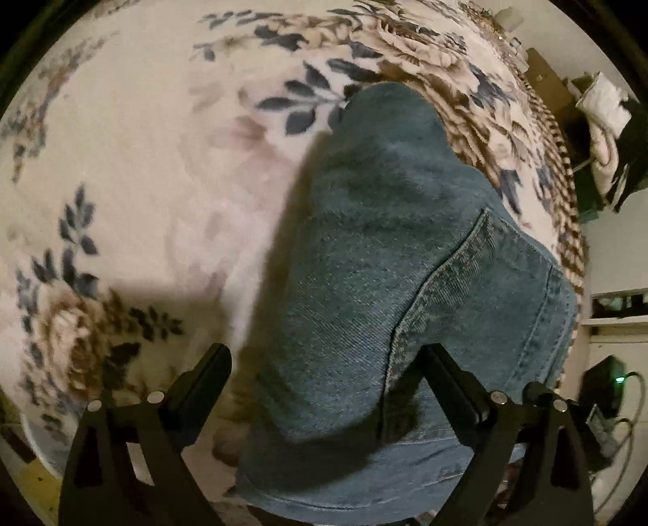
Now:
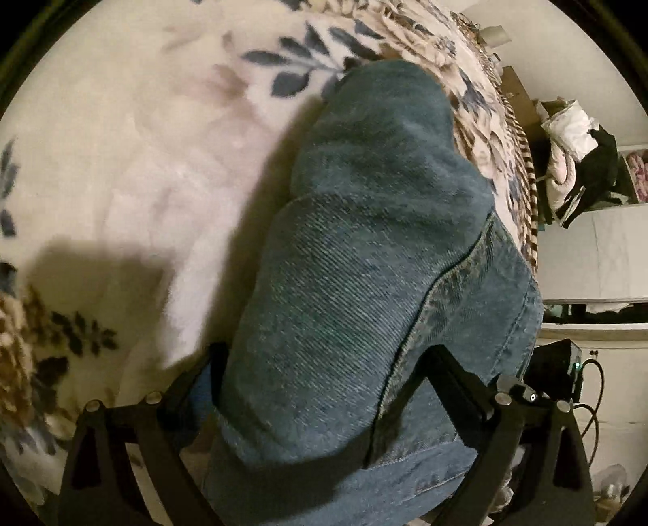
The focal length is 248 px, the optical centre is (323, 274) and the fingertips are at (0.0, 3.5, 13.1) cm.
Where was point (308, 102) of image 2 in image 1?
[318, 134]
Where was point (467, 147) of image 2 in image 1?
[482, 143]
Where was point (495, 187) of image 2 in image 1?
[519, 178]
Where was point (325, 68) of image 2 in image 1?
[327, 101]
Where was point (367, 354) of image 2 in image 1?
[363, 332]
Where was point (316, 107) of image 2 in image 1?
[325, 137]
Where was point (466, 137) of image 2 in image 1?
[479, 133]
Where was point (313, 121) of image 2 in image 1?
[322, 151]
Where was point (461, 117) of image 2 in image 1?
[473, 114]
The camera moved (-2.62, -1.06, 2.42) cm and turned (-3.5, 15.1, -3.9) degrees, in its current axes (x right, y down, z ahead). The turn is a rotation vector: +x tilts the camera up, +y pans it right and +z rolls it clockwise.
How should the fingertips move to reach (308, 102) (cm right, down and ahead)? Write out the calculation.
Same point in image 1: (318, 134)
Lens distortion: significant, but it mostly cancels in the depth
With the camera's turn undone = (318, 134) rotated by (3.5, -15.1, 3.9) degrees = (260, 105)
Shift in x = 260 - 308 = -48 px
Pixels from centre = 260 - 323 = -63 px
Depth = (focal length * move right - pixels from centre * move ahead) / shift = (248 * (-2.62) - (-63) * 2.42) / (-48) = (-649.76 - (-152.46)) / (-48) = -497.3 / (-48) = 10.4 cm
Right of the camera: about -0.8 cm
Down from the camera: about -8.8 cm
From the fingertips = (right, down, depth) - fingertips = (-0.8, -8.8, 10.4) - (0.0, 3.5, 13.1) = (-0.8, -12.3, -2.7) cm
Between the fingers? no
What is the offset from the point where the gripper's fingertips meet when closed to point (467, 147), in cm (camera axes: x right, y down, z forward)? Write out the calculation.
Same point in image 1: (482, 143)
Lens distortion: too large to triangulate
Depth: about 19.7 cm
Right of the camera: about 14.7 cm
Down from the camera: about -13.0 cm
From the fingertips = (right, down, depth) - fingertips = (14.7, -13.0, 19.7) - (0.0, 3.5, 13.1) = (14.7, -16.5, 6.6) cm
Between the fingers? no
